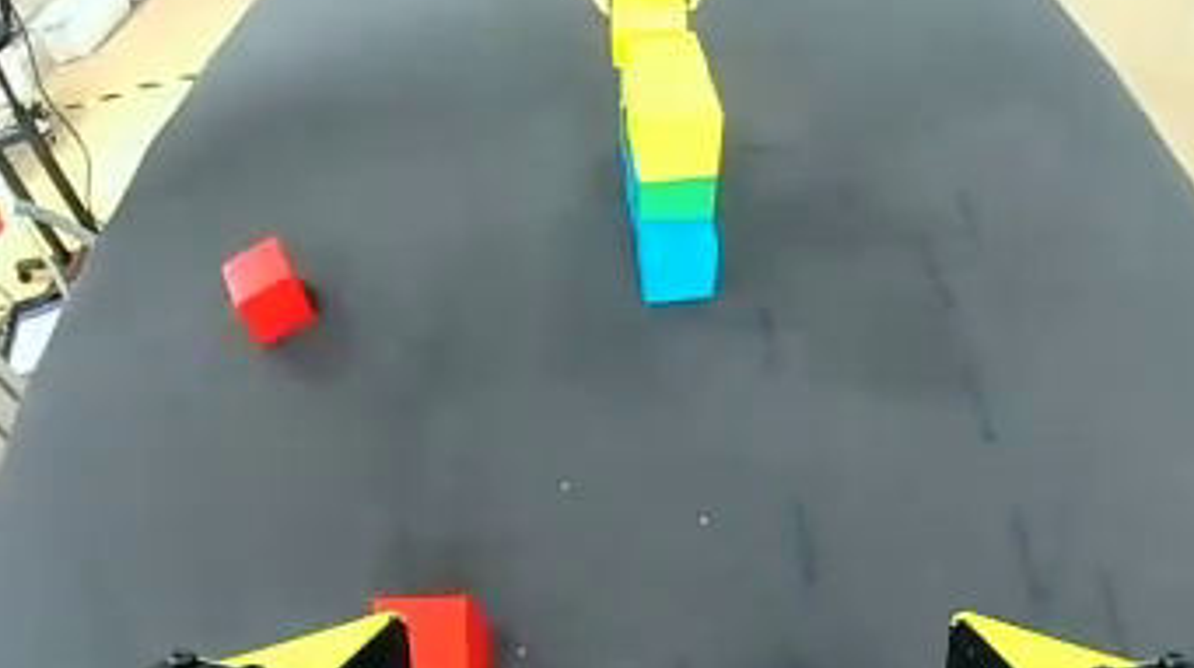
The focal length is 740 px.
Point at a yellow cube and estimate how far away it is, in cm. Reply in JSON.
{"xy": [670, 110], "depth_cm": 24.7}
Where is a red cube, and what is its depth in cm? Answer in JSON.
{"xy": [267, 288], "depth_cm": 27.2}
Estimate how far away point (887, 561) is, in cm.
25.0
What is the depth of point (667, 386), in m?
0.29
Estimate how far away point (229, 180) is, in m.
0.36
